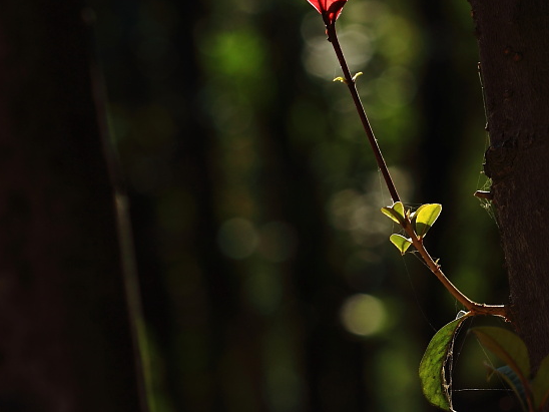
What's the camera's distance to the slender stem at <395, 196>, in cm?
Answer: approximately 71.6 cm
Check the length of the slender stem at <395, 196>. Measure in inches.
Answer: approximately 6.9 in
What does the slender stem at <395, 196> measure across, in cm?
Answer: approximately 0.4 cm
